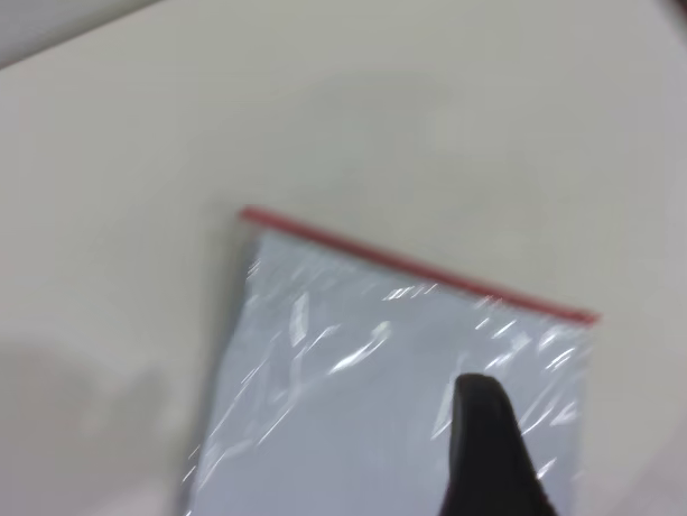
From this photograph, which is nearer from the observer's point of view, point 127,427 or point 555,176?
point 127,427

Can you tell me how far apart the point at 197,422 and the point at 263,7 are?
12.46 inches

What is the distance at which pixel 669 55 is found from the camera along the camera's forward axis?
0.738 metres

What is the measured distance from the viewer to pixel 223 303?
1.572ft

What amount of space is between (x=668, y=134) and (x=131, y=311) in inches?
21.95

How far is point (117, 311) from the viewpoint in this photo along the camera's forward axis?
0.447m

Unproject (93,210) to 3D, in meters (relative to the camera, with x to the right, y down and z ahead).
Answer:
(-0.164, -0.031, 0.455)

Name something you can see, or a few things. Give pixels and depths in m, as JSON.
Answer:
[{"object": "bag", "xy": [353, 416], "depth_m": 0.503}, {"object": "zipper", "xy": [421, 270], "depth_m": 0.547}]

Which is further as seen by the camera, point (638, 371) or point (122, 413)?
point (638, 371)

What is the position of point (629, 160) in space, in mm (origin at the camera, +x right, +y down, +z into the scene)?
(276, -94, 668)

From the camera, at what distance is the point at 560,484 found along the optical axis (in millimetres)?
560

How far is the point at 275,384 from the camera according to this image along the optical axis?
1.583ft

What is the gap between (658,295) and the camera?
64.5cm

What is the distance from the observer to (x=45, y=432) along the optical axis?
16.47 inches

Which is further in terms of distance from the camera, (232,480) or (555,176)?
(555,176)

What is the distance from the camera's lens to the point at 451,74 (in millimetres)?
600

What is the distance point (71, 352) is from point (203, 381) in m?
0.085

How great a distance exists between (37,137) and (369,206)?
0.790 feet
